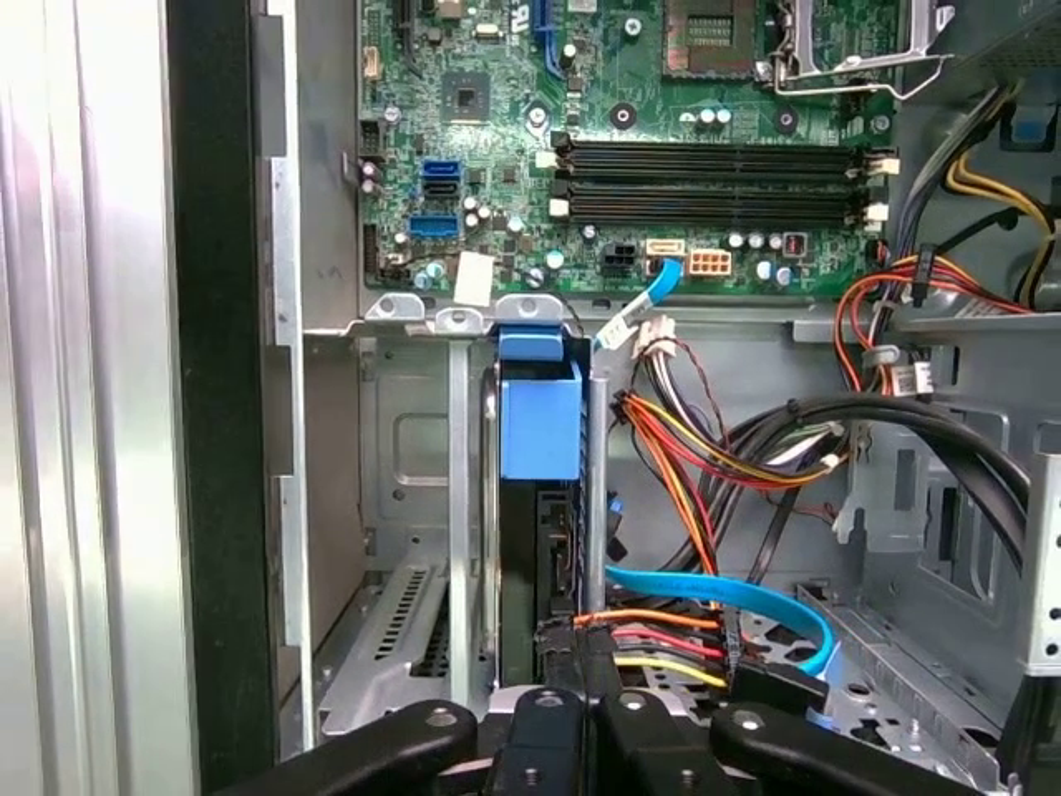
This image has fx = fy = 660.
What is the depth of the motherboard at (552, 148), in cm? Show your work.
True size ≈ 24.0 cm
Opposite edges: (358, 148), (887, 148)
Size in the image = 887 − 358 = 529 px
Distance from the camera = focal length × true size ÷ size in the image = 660 × 24.0 ÷ 529 = 29.9 cm
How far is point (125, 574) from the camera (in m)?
0.158
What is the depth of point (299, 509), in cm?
16.5
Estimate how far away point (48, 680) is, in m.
0.160
